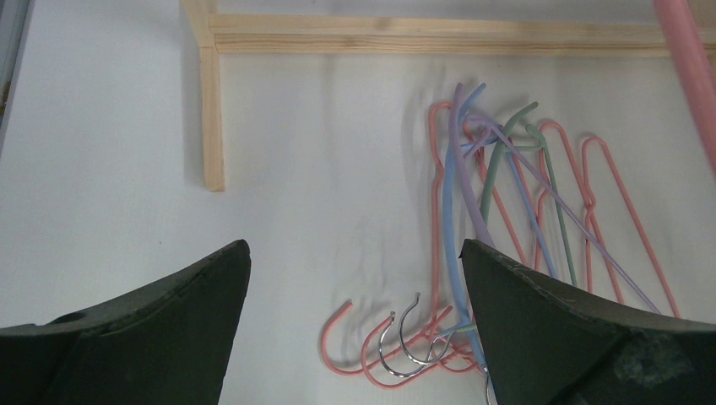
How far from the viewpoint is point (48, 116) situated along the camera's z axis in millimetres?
306

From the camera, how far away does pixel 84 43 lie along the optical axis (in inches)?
12.60

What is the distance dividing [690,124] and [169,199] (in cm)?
58.6

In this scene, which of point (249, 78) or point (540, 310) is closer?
point (540, 310)

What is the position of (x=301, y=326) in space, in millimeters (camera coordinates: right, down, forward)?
(-51, 108, 316)

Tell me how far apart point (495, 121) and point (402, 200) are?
13.8cm

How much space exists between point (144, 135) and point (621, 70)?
0.524 meters

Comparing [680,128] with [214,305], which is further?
[680,128]

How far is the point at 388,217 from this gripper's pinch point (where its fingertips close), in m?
0.199

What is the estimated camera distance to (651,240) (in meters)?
0.398

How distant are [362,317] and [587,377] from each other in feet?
0.889

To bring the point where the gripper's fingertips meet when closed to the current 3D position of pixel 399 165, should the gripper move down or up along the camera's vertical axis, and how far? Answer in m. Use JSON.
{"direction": "up", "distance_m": 0.055}

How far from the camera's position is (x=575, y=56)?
41.8 cm

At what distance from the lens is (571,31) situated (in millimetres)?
376

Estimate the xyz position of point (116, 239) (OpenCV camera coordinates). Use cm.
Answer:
(-20.3, 2.9, 30.0)

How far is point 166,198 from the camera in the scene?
1.025ft

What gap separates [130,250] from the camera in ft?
0.987

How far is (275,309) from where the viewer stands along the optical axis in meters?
0.314

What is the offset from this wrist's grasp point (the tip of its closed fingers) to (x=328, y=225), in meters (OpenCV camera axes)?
(-0.028, 0.002, 0.185)

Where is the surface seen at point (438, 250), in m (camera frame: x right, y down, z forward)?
(0.076, 0.045, 0.350)

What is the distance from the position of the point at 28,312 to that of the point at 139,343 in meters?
0.302

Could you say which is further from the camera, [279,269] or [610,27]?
[610,27]

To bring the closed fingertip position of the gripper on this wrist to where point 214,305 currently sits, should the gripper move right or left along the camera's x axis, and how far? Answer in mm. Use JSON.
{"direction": "left", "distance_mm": 43}

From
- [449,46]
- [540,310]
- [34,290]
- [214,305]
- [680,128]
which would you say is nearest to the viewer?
[540,310]

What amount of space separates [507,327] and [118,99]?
357 millimetres

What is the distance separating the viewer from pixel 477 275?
0.130 metres

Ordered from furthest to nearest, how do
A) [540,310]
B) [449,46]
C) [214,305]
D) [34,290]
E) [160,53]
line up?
1. [449,46]
2. [160,53]
3. [34,290]
4. [214,305]
5. [540,310]
